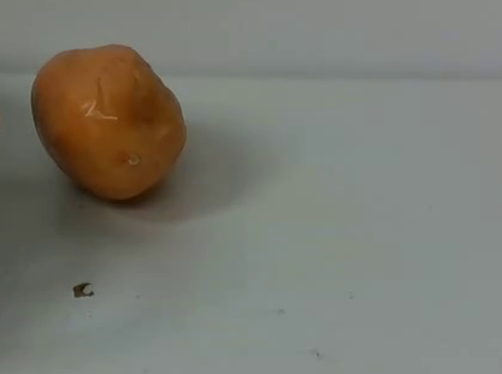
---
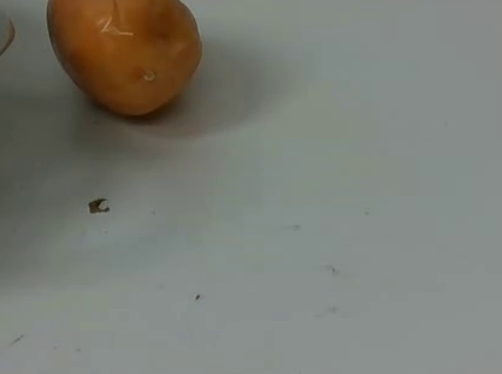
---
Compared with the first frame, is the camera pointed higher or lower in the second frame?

lower

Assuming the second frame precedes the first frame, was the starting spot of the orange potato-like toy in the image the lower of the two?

no

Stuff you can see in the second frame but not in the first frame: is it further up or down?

down

